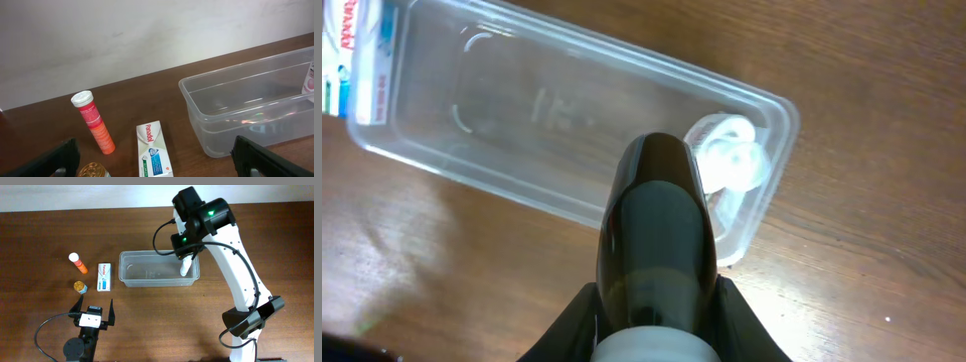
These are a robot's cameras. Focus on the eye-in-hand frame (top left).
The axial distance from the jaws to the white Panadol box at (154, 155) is 0.12 metres.
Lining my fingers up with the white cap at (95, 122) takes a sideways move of 0.11 metres to the left.
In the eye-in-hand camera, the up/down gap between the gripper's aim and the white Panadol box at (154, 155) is 0.14 metres down.
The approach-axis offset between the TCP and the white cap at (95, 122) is 0.15 metres.
